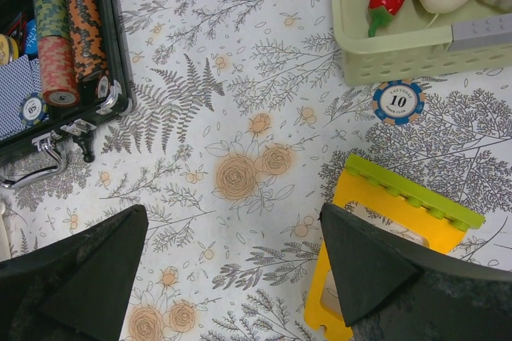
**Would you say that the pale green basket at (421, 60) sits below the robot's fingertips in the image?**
No.

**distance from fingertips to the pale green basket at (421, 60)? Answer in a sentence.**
The gap between the jaw tips and the pale green basket is about 18.7 cm.

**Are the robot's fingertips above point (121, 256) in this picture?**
Yes.

